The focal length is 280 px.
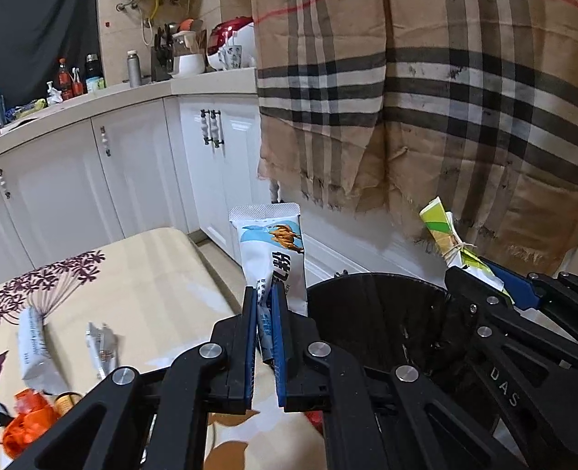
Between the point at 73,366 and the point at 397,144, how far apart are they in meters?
0.431

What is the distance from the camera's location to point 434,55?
24.4 cm

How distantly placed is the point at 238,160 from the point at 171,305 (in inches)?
24.64

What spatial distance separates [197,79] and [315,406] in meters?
0.887

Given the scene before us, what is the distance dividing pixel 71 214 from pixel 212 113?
681 millimetres

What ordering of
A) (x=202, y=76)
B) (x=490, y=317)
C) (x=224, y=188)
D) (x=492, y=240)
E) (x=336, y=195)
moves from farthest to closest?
(x=224, y=188)
(x=202, y=76)
(x=336, y=195)
(x=492, y=240)
(x=490, y=317)

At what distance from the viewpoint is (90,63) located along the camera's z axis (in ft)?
3.358

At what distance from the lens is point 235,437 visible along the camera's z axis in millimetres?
129

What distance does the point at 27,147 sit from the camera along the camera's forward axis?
0.622 m

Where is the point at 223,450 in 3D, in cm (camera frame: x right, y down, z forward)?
(-3.3, 12.2, 12.1)

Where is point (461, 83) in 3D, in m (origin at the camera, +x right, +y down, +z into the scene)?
(0.194, -0.162, 0.234)

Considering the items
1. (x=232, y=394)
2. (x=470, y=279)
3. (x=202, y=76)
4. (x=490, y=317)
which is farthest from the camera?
(x=202, y=76)

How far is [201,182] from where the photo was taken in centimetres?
106.2

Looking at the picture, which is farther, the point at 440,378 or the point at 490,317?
the point at 440,378

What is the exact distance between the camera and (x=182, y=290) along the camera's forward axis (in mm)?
230

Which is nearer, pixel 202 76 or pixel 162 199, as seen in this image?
pixel 202 76

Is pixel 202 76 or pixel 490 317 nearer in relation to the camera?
pixel 490 317

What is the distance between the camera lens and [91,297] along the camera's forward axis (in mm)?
214

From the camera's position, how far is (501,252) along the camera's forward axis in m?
0.277

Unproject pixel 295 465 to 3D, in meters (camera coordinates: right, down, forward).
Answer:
(0.007, 0.125, 0.115)

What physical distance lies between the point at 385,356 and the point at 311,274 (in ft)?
1.295

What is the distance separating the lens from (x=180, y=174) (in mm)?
1115

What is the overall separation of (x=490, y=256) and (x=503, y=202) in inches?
2.87
